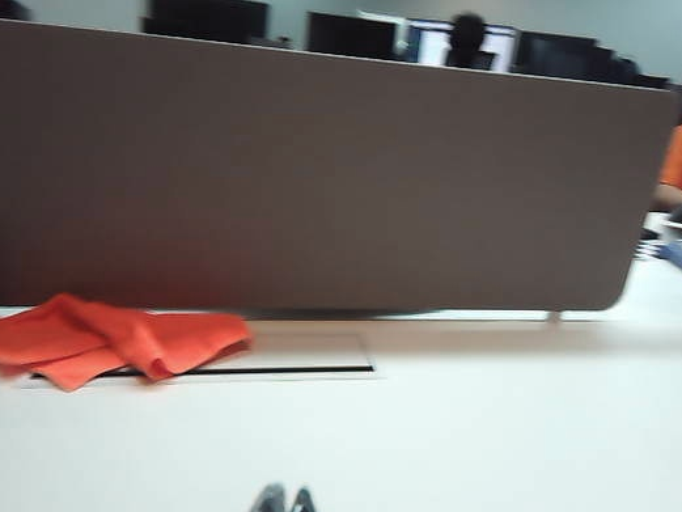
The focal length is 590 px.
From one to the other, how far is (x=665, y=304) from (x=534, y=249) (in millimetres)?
353

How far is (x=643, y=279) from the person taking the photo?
1.133 meters

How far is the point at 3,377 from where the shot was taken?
2.036ft

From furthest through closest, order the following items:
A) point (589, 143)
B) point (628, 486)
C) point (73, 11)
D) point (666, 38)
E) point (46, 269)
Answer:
point (666, 38)
point (73, 11)
point (589, 143)
point (46, 269)
point (628, 486)

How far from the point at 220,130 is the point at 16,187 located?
0.773ft

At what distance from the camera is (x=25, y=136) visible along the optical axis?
65.6 cm

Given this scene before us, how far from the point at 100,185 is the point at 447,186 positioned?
42.1 cm

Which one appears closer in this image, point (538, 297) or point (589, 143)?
point (589, 143)

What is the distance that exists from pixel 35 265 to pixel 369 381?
0.420m

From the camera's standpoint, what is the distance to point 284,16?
441.1 cm

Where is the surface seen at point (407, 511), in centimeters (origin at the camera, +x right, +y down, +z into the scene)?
(5.6, 21.4, 49.4)

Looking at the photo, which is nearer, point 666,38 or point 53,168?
point 53,168

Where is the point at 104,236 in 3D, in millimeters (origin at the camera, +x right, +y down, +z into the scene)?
(-282, -23, 715)

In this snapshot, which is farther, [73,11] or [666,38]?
[666,38]

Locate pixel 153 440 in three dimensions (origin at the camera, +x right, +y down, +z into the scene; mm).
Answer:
(-173, 171, 549)

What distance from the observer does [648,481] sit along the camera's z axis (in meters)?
0.562

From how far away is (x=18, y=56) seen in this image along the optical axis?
0.626 m

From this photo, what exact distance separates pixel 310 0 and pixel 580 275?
4.034m

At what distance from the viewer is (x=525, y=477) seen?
549mm

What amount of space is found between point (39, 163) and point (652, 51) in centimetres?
440.2

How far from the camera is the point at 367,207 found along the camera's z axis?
0.760m

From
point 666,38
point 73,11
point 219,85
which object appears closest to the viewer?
point 219,85

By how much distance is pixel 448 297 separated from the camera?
0.838m
